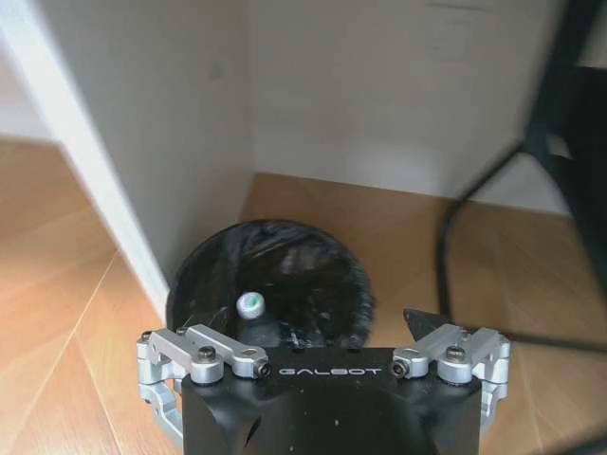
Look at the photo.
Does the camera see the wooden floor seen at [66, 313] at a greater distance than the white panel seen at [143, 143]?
yep

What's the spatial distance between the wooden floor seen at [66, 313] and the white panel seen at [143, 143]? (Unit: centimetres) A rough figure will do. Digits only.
49

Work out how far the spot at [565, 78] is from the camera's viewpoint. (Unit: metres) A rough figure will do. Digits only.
0.37

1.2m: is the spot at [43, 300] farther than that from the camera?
nope

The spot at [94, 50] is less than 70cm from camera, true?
yep

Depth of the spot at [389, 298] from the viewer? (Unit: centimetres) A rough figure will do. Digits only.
76

